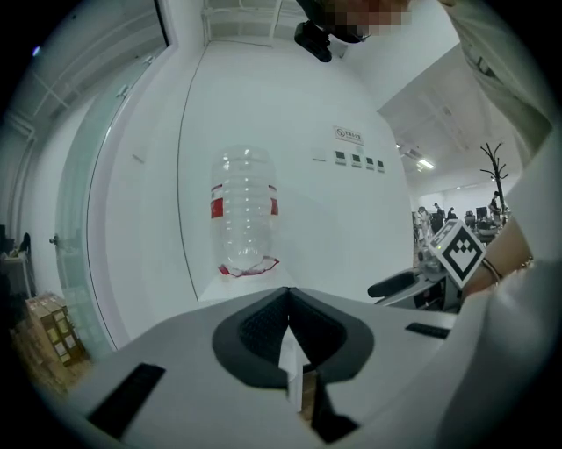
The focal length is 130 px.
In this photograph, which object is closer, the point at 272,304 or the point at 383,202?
the point at 272,304

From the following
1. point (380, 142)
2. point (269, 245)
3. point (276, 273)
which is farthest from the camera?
point (380, 142)

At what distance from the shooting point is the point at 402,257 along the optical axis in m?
0.880

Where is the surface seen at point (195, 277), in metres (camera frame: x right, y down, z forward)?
(-0.421, 0.254, 0.541)

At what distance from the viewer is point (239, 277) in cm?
40.3

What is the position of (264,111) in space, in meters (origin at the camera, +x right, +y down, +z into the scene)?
(-0.117, -0.705, 0.678)

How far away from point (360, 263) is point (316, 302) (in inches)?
33.45

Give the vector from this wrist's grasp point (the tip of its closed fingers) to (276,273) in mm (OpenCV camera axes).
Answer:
(-38, 142, 403)

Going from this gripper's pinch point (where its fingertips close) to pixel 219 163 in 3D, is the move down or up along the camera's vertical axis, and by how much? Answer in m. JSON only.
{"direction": "up", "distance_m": 0.253}

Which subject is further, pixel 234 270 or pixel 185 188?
pixel 185 188

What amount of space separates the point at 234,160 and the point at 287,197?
351 mm

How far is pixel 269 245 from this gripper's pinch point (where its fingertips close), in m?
0.335

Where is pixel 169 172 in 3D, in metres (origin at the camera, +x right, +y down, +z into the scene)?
(-0.592, -0.271, 0.535)

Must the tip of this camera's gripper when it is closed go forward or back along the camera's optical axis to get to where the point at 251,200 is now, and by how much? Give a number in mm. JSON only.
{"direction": "forward", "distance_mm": 274}

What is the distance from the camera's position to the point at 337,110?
2.684 feet

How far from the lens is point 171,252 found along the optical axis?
1.711ft

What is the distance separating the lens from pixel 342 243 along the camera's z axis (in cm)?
73.5

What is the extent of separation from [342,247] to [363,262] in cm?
21.0

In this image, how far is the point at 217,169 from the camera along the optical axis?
0.391 metres

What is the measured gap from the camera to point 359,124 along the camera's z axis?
864 millimetres

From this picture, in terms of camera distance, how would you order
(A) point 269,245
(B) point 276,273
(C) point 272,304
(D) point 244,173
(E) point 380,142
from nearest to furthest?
1. (C) point 272,304
2. (D) point 244,173
3. (A) point 269,245
4. (B) point 276,273
5. (E) point 380,142

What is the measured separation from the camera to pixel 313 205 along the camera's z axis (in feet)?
2.314

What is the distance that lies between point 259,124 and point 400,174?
4.128 ft

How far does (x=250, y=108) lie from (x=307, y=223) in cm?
79.3

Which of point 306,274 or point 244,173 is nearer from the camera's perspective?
point 244,173

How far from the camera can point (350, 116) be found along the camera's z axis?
2.787 ft

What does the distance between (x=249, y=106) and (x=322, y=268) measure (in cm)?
107.7
